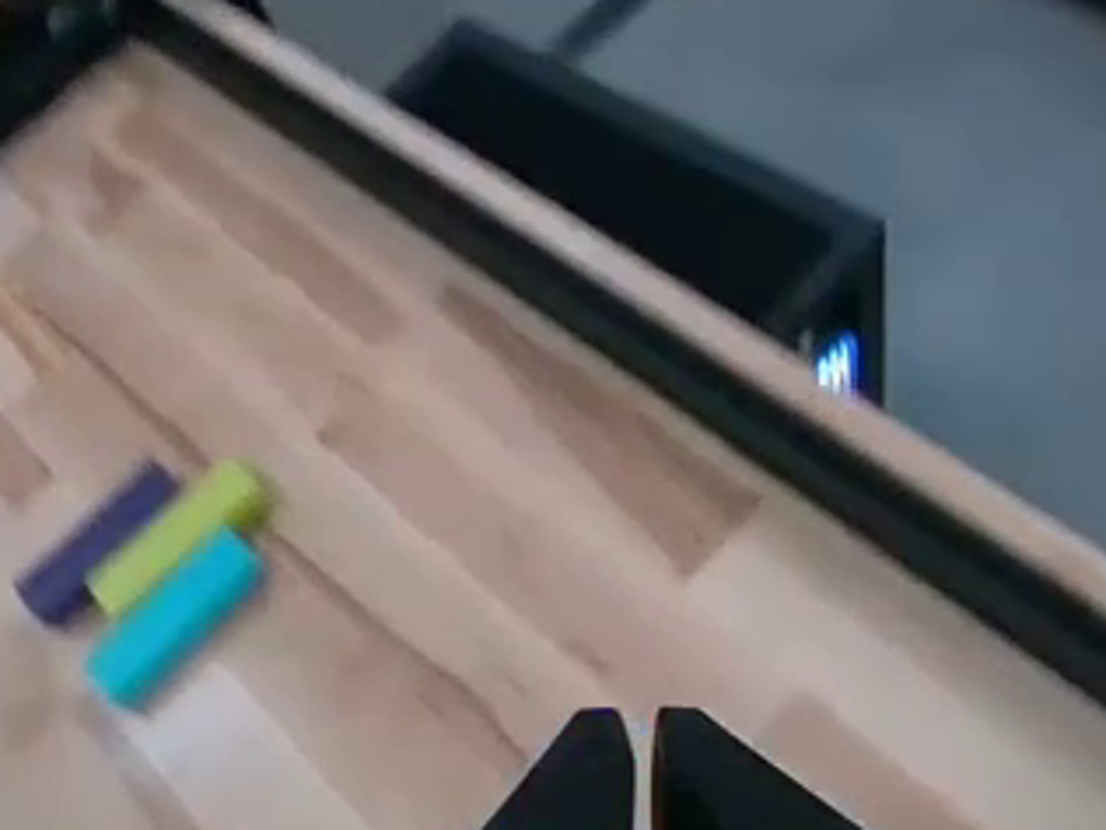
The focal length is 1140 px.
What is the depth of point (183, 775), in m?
0.415
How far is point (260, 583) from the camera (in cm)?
44.1
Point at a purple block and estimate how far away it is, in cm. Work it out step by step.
Position in the image: (54, 583)
Endpoints: (33, 612), (175, 482)
Size in the image = sqrt((175 - 33)^2 + (612 - 482)^2) = 193 px
Actual size ≈ 7.5 cm
Distance from the camera = focal length * actual size / size in the image = 1140 * 7.5 / 193 = 44.3 cm
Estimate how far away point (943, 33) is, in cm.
156.9
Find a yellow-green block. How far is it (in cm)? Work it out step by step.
Position in the image: (225, 499)
Endpoints: (92, 591), (258, 480)
Size in the image = sqrt((258 - 92)^2 + (591 - 480)^2) = 200 px
Actual size ≈ 7.7 cm
Distance from the camera = focal length * actual size / size in the image = 1140 * 7.7 / 200 = 43.9 cm
